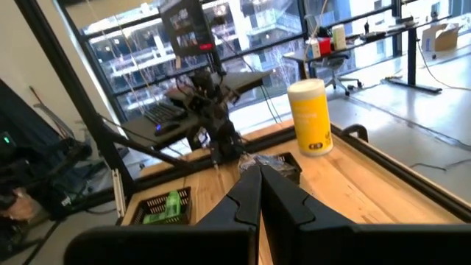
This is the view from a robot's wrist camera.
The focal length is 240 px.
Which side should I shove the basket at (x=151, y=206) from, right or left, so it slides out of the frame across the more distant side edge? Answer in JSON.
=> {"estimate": "left"}
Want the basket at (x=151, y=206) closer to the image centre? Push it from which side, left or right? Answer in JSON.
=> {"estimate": "left"}
